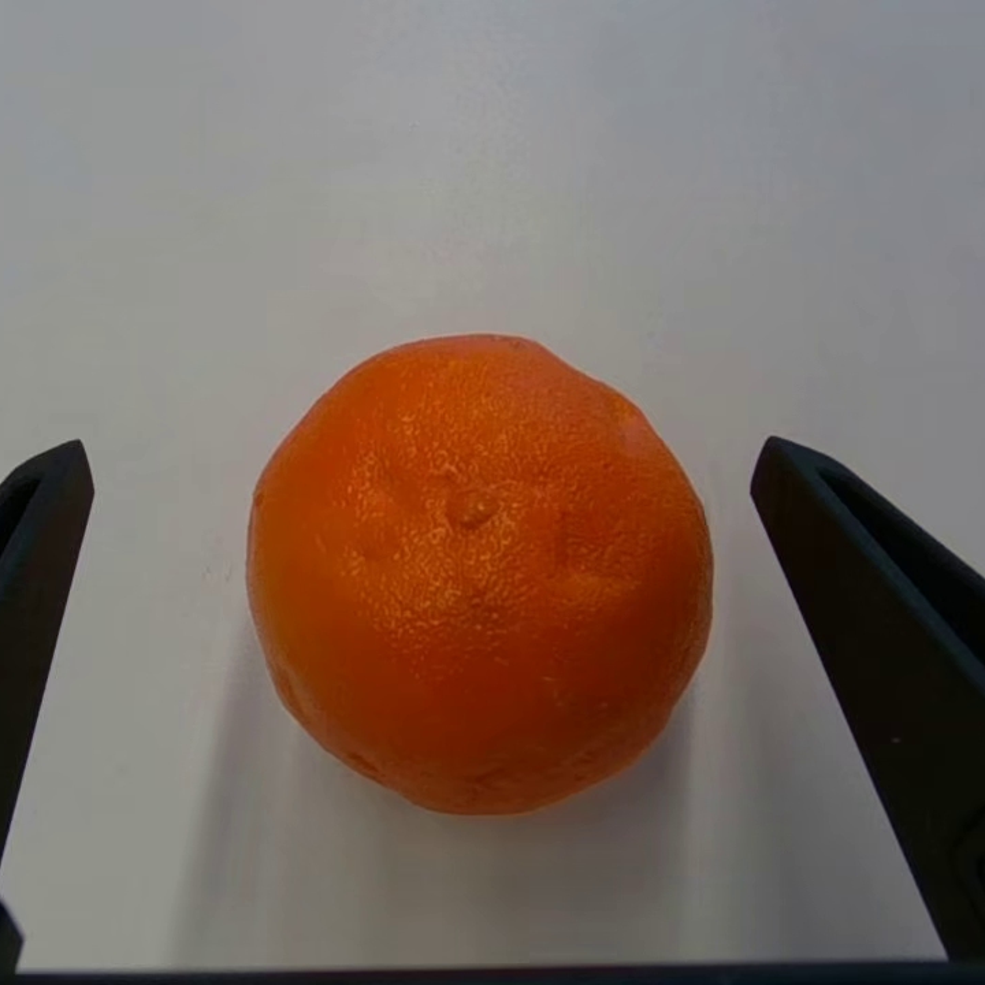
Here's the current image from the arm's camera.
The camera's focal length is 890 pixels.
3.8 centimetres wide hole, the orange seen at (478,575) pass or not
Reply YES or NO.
NO
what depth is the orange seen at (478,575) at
The orange seen at (478,575) sits about 0.112 metres away.
